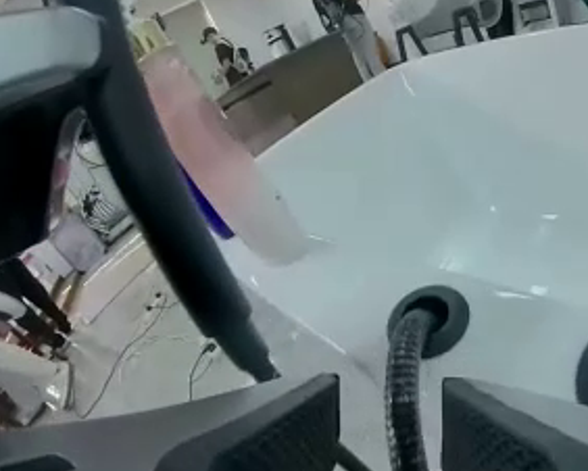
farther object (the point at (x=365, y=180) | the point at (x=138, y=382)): the point at (x=138, y=382)
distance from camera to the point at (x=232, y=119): 1978 millimetres
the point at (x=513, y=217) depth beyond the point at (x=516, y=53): 192 millimetres
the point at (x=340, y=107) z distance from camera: 759 millimetres
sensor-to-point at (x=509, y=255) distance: 666 millimetres
